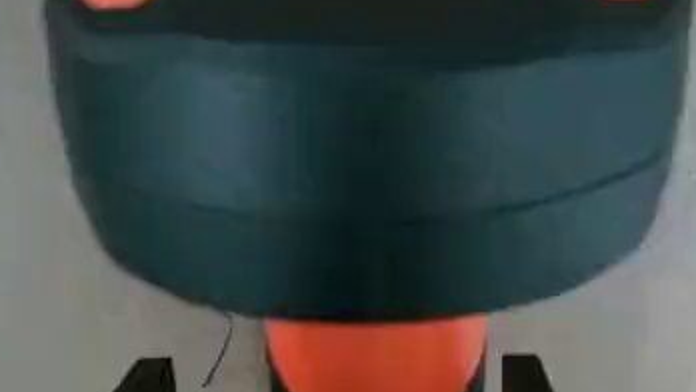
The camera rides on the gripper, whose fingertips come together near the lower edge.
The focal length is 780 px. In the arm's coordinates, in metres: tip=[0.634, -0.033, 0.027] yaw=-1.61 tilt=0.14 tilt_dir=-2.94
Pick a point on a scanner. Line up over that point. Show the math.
Scanner: pixel (367, 7)
Where the gripper would land: (344, 378)
Offset right in the picture ≈ 0.006 m
Offset up in the picture ≈ 0.084 m
Picture right, in the arm's axes = (cos(yaw), sin(yaw)) = (cos(-1.61), sin(-1.61)) = (-0.039, -0.999)
Picture up, in the arm's axes = (-sin(yaw), cos(yaw)) = (0.999, -0.039)
Move = offset right × picture right + offset up × picture up = 0.006 × (-0.039, -0.999) + 0.084 × (0.999, -0.039) = (0.084, -0.009) m
New position = tip + move = (0.634, -0.033) + (0.084, -0.009) = (0.718, -0.042) m
Distance to move = √(0.084² + (-0.009)²) = 0.084 m
Lined up before moving (within 0.02 m)? 0.084 ≥ 0.02, so no
